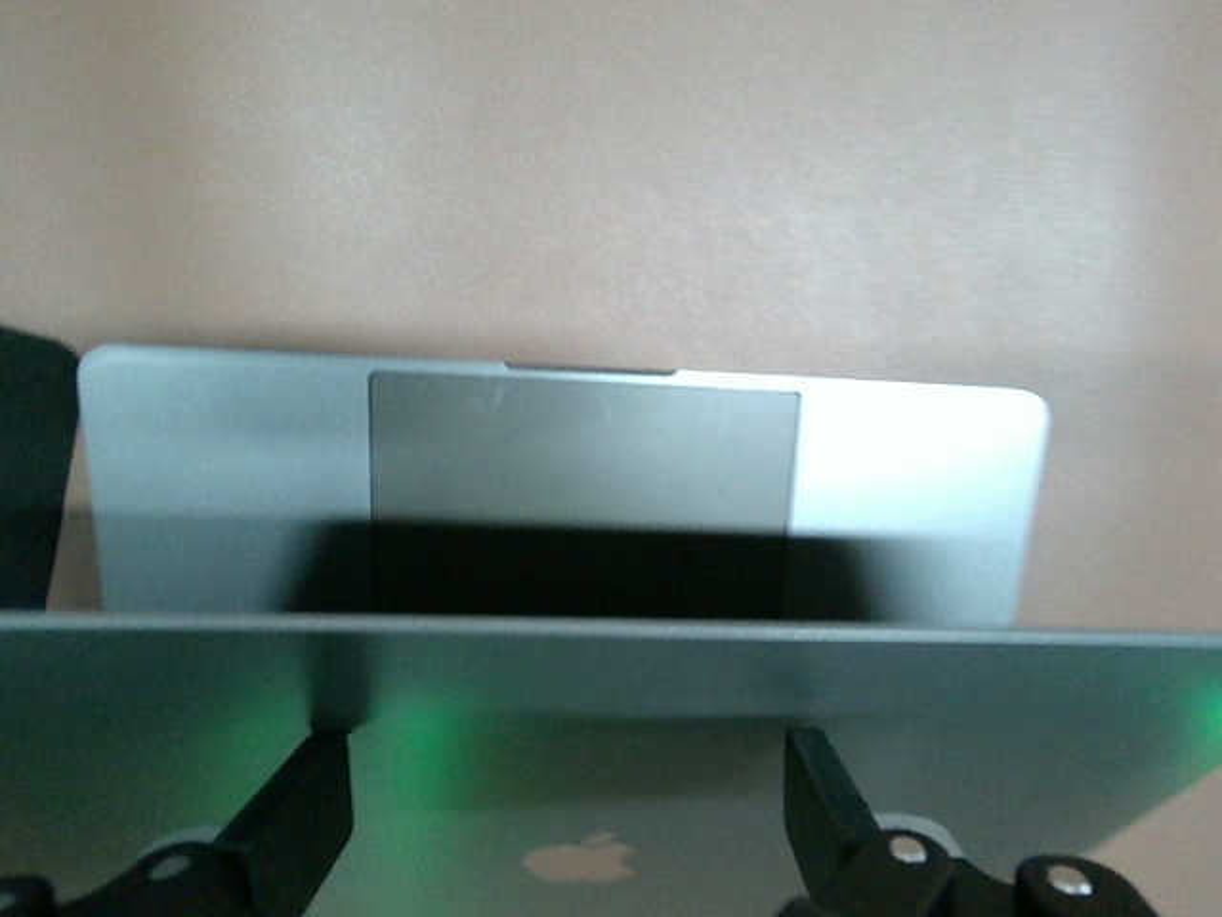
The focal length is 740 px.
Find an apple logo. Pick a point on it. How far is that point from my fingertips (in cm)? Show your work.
Where the fingertips would meet: at (570, 746), depth ≈ 16.4 cm
Apple logo: at (579, 858), depth ≈ 18.1 cm
Forward = object depth - fingertip depth = 18.1 - 16.4 = 1.7 cm
Right of the fingertips ≈ 0.1 cm
Down from the fingertips ≈ 3.4 cm
Distance = √(forward² + right² + down²) = √(1.7² + 0.1² + 3.4²) = 3.8 cm
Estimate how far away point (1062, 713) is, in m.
0.154
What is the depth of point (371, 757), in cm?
15.0
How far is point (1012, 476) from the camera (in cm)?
25.0
